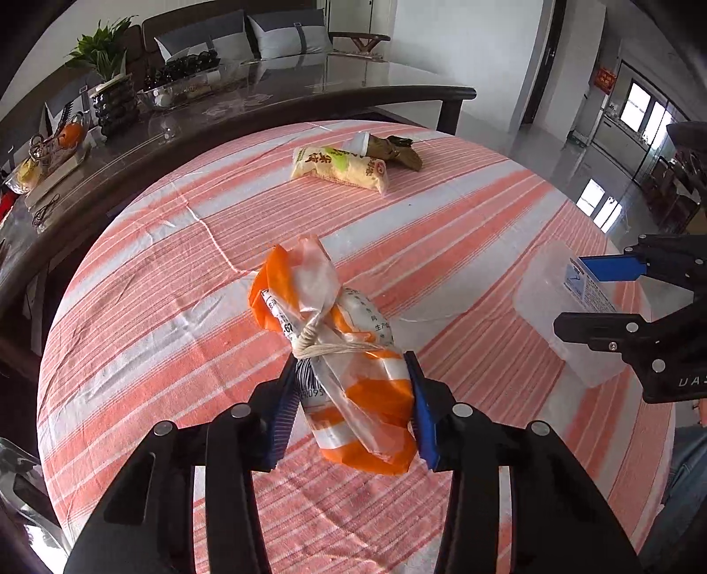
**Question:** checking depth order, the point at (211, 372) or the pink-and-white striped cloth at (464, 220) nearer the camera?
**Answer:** the point at (211, 372)

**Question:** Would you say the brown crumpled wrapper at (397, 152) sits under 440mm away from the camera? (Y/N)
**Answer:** Y

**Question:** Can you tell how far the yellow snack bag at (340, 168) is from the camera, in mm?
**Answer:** 219mm

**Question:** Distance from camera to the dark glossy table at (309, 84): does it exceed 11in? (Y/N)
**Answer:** Y

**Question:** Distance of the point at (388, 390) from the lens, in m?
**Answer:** 0.094m

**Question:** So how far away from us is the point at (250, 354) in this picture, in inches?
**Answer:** 5.5in

